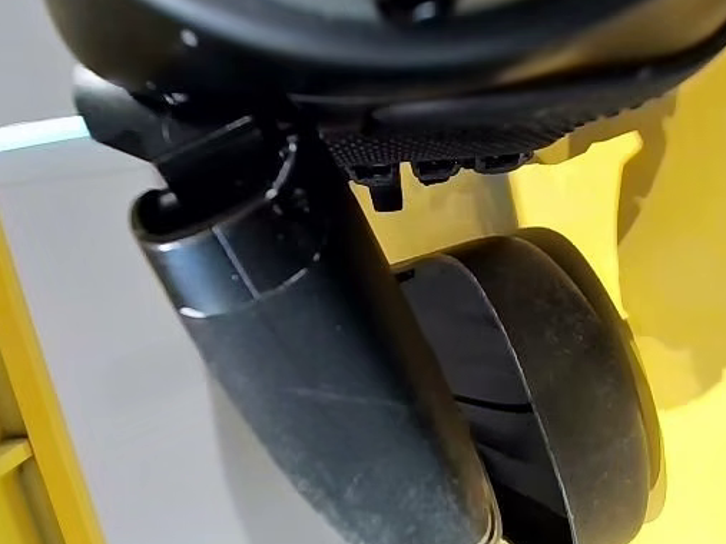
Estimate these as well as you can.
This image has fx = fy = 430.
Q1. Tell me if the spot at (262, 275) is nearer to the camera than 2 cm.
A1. no

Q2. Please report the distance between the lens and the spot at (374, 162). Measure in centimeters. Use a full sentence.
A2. In this image, the depth of the spot at (374, 162) is roughly 9.0 cm.

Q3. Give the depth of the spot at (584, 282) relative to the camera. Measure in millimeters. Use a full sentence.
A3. The spot at (584, 282) sits 138 mm from the camera.

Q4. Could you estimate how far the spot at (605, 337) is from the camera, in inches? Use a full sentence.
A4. Relative to the camera, the spot at (605, 337) sits at a depth of 5.2 in.

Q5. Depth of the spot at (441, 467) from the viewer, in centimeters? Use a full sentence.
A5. Along the camera's viewing axis, the spot at (441, 467) is 6.5 cm out.

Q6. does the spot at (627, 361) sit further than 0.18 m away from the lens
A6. no

